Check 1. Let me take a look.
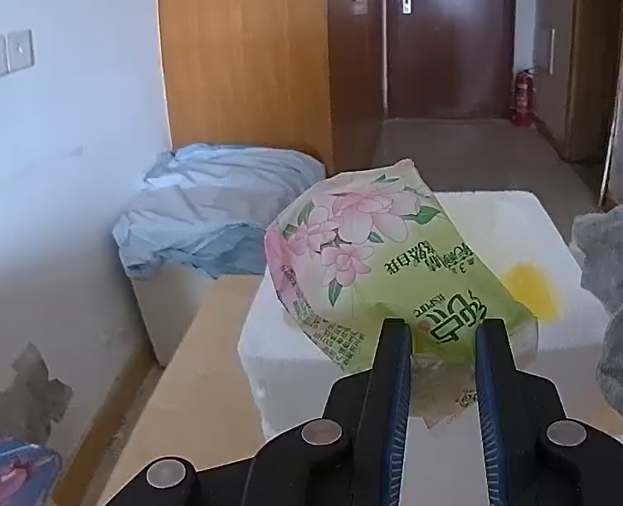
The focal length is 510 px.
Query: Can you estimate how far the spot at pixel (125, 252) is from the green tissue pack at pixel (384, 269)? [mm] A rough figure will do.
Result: About 1356 millimetres
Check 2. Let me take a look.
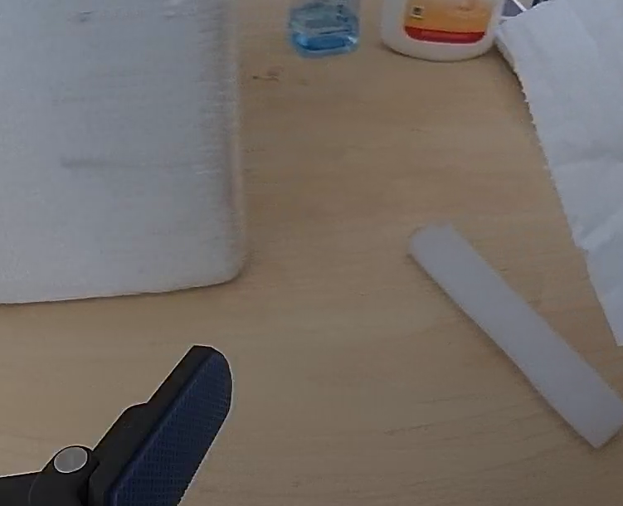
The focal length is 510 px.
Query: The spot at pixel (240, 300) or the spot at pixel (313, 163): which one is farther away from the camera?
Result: The spot at pixel (313, 163)
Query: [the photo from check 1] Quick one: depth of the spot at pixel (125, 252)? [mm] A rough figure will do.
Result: About 1371 millimetres
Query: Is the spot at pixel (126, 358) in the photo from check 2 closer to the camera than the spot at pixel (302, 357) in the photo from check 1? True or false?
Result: True
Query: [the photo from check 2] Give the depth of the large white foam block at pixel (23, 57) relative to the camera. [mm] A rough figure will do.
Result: About 110 millimetres
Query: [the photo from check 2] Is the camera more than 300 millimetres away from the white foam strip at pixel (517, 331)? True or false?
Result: False
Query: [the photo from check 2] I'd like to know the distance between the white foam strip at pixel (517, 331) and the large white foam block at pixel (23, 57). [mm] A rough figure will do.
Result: About 185 millimetres
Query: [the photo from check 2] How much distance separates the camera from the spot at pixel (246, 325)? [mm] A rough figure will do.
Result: About 184 millimetres
